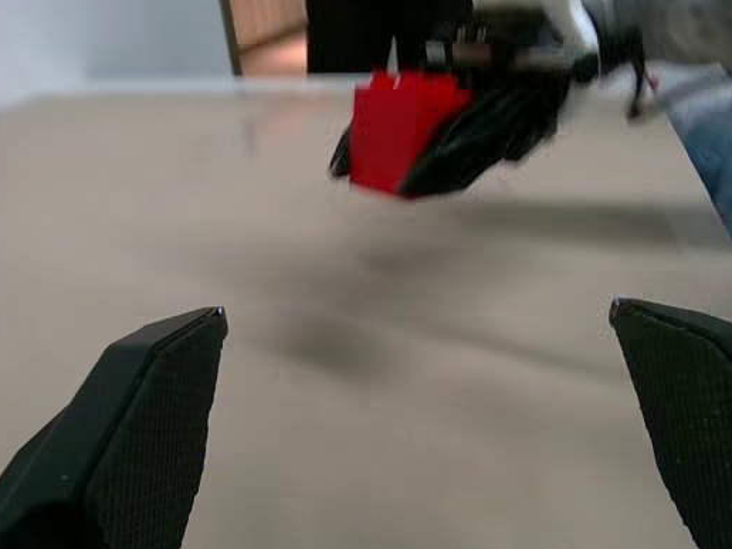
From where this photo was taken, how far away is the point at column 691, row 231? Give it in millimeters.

330

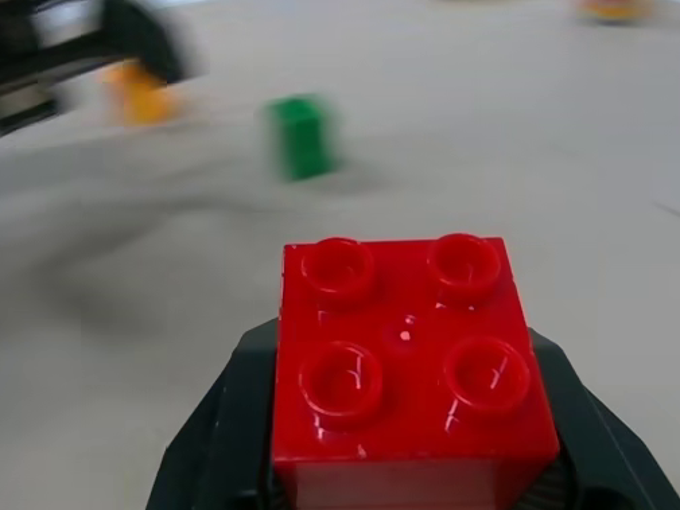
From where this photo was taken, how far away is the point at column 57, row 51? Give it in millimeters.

198

